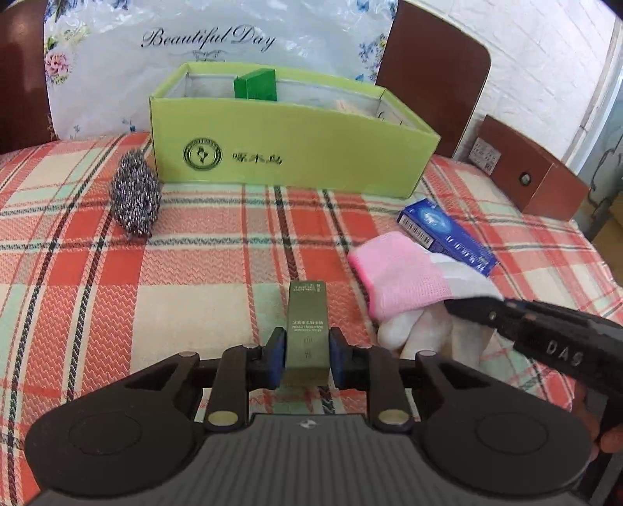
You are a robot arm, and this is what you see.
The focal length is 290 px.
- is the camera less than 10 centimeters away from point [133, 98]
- No.
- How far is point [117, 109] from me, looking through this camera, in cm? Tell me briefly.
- Point [117, 109] sits 29.5 centimeters from the camera.
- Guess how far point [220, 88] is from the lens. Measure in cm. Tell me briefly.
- The distance from the camera to point [220, 88] is 31.5 centimeters.
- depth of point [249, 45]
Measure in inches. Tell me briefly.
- The estimated depth of point [249, 45] from the camera is 11.2 inches.
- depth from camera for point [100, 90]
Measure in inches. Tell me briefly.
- The camera is separated from point [100, 90] by 10.3 inches.
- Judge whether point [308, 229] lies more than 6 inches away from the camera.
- Yes.
